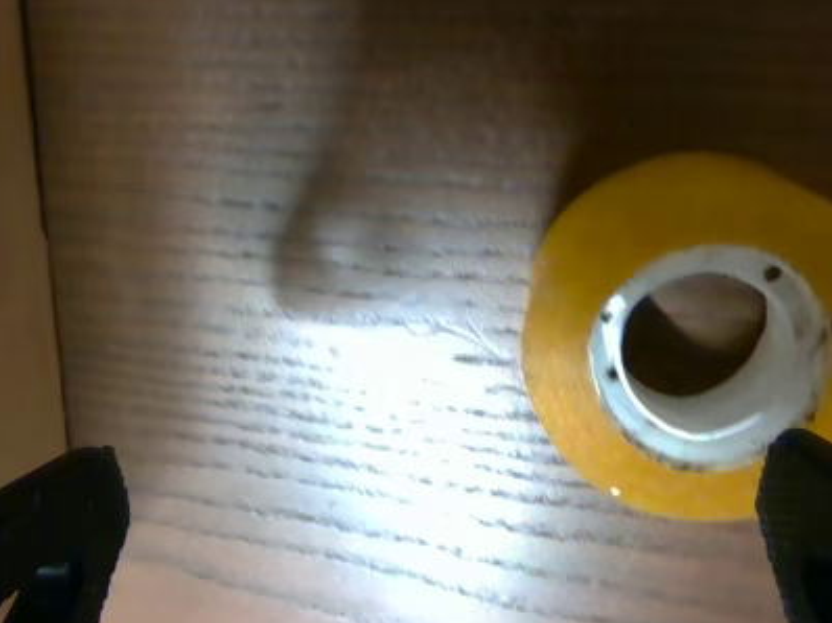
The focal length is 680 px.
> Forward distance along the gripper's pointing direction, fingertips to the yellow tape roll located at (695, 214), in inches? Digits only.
0.6
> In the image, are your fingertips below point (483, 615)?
no
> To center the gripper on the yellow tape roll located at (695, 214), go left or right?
right
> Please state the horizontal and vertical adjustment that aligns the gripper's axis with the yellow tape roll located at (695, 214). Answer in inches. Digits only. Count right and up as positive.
1.5, 1.4
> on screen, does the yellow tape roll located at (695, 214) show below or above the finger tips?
above
